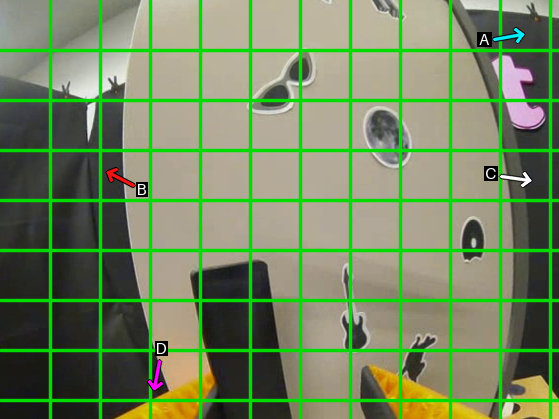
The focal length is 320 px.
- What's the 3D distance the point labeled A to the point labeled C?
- about 59.6 cm
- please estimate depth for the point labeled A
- about 68.1 cm
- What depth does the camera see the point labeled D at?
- about 93.8 cm
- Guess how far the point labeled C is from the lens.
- about 68.7 cm
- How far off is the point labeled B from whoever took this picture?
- about 100.6 cm
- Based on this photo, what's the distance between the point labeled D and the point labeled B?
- about 89.3 cm
